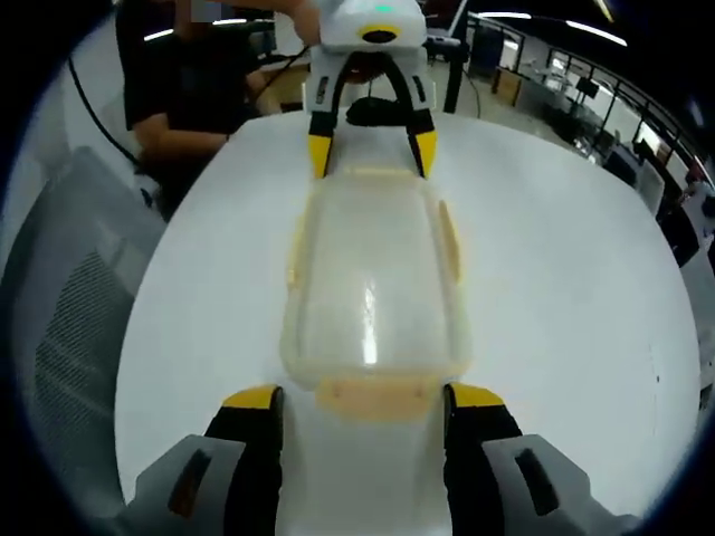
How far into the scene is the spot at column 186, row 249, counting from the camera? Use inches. 7.0 in.
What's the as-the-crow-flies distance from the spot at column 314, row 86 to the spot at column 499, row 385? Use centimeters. 26.6 cm.
